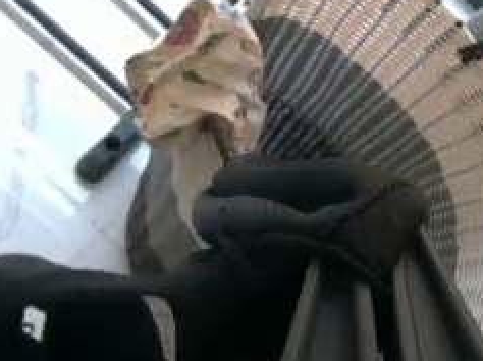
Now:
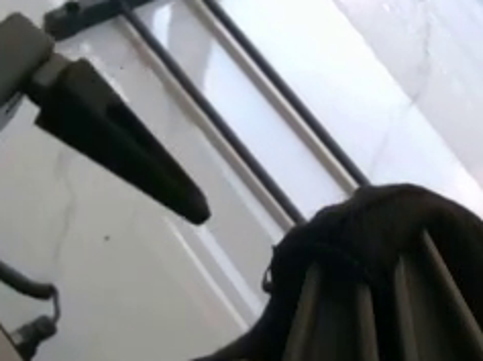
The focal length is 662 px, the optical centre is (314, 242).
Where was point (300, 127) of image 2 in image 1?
out of view
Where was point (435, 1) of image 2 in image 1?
out of view
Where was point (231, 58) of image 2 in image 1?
out of view
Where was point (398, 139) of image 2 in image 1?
out of view
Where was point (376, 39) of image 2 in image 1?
out of view
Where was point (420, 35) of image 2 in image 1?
out of view
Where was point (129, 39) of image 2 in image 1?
out of view
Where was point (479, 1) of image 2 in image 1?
out of view
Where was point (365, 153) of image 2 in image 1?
out of view
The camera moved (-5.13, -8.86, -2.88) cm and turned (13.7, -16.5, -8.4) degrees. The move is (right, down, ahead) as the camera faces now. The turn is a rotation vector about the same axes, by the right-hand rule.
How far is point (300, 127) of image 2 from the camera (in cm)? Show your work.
Same point in image 1: out of view, so can't triangulate
Depth ≈ 116.6 cm
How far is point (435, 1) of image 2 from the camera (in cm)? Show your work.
Same point in image 1: out of view, so can't triangulate
Depth ≈ 137.1 cm
